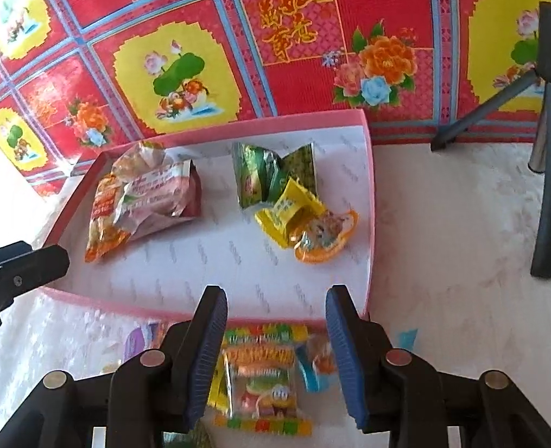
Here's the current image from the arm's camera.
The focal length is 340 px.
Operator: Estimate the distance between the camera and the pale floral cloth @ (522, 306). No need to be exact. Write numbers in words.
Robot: Six inches
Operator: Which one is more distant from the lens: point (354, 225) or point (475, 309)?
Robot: Point (354, 225)
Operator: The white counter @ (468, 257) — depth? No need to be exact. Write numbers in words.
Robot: Seven inches
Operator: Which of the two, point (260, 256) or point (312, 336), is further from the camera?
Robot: Point (260, 256)
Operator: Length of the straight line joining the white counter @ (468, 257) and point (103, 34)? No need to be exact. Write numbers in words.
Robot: Thirteen inches
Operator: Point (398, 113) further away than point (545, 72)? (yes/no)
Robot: Yes
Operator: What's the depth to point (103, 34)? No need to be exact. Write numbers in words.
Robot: Nine inches
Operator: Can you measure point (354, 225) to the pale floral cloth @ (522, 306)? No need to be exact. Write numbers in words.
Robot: Five inches
